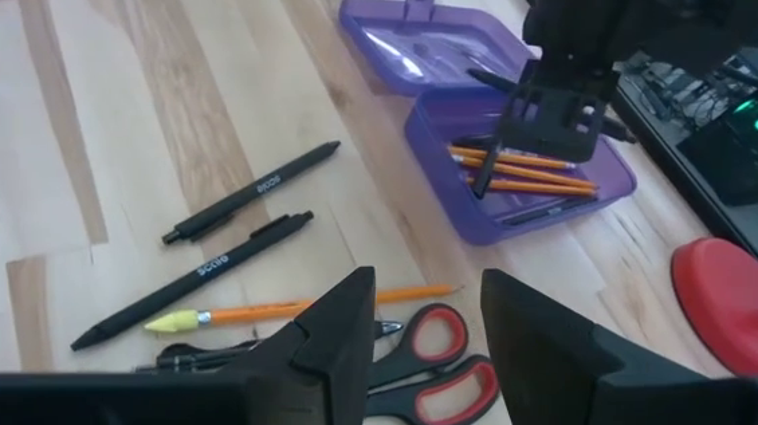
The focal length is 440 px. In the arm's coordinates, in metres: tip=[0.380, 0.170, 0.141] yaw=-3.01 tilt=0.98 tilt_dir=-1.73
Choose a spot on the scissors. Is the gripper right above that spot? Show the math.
Scissors: at (397, 401)
Where the gripper would land: (290, 389)
Offset right in the picture ≈ 0.061 m
Offset up in the picture ≈ -0.004 m
Picture right, in the arm's axes = (cos(yaw), sin(yaw)) = (cos(-3.01), sin(-3.01)) = (-0.991, -0.131)
Picture up, in the arm's axes = (-sin(yaw), cos(yaw)) = (0.131, -0.991)
Move = offset right × picture right + offset up × picture up = 0.061 × (-0.991, -0.131) + (-0.004) × (0.131, -0.991) = (-0.061, -0.004) m
Goal = tip + move = (0.380, 0.170) + (-0.061, -0.004) = (0.319, 0.166) m
Length of the move = √((-0.061)² + (-0.004)²) = 0.061 m
Lined up (within 0.02 m)? 0.061 ≥ 0.02, so no
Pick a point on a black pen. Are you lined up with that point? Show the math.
Black pen: at (287, 224)
Where the gripper would land: (290, 389)
Offset right in the picture ≈ -0.014 m
Offset up in the picture ≈ 0.097 m
Picture right, in the arm's axes = (cos(yaw), sin(yaw)) = (cos(-3.01), sin(-3.01)) = (-0.991, -0.131)
Picture up, in the arm's axes = (-sin(yaw), cos(yaw)) = (0.131, -0.991)
Move = offset right × picture right + offset up × picture up = -0.014 × (-0.991, -0.131) + 0.097 × (0.131, -0.991) = (0.027, -0.094) m
Goal = tip + move = (0.380, 0.170) + (0.027, -0.094) = (0.407, 0.076) m
Length of the move = √(0.027² + (-0.094)²) = 0.098 m
Lined up (within 0.02 m)? 0.098 ≥ 0.02, so no
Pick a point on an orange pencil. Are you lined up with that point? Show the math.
Orange pencil: at (472, 153)
Where the gripper would land: (290, 389)
Offset right in the picture ≈ 0.136 m
Offset up in the picture ≈ 0.208 m
Picture right, in the arm's axes = (cos(yaw), sin(yaw)) = (cos(-3.01), sin(-3.01)) = (-0.991, -0.131)
Picture up, in the arm's axes = (-sin(yaw), cos(yaw)) = (0.131, -0.991)
Move = offset right × picture right + offset up × picture up = 0.136 × (-0.991, -0.131) + 0.208 × (0.131, -0.991) = (-0.108, -0.224) m
Goal = tip + move = (0.380, 0.170) + (-0.108, -0.224) = (0.272, -0.054) m
Length of the move = √((-0.108)² + (-0.224)²) = 0.249 m
Lined up (within 0.02 m)? 0.249 ≥ 0.02, so no
